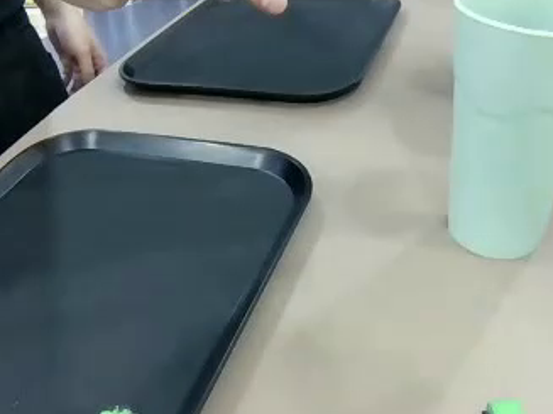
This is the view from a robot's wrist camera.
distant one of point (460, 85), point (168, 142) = point (168, 142)
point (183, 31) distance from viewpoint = 75.1 cm
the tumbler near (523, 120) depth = 31.4 cm
